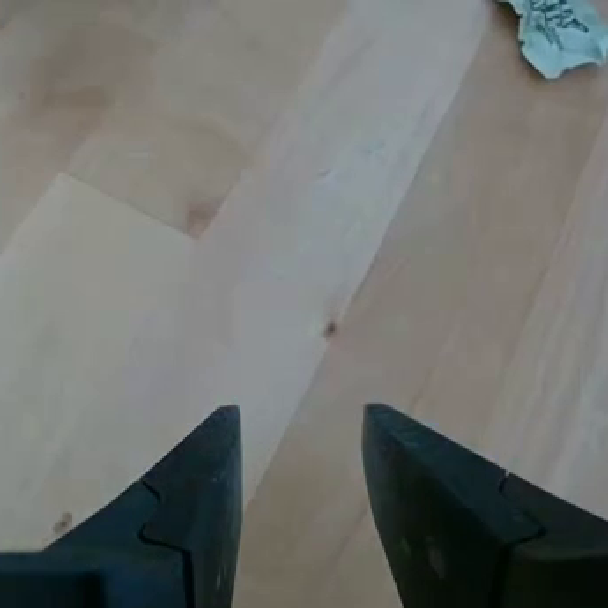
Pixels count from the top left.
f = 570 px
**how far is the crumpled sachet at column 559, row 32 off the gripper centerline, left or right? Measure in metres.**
About 0.098 meters to the right, I think.

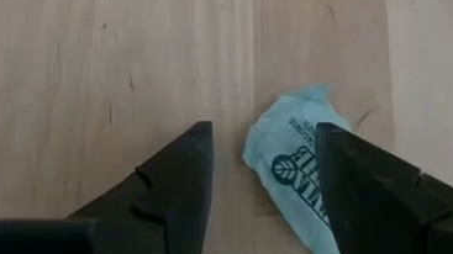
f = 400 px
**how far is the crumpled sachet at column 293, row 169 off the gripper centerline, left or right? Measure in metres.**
About 0.009 meters to the right, I think.

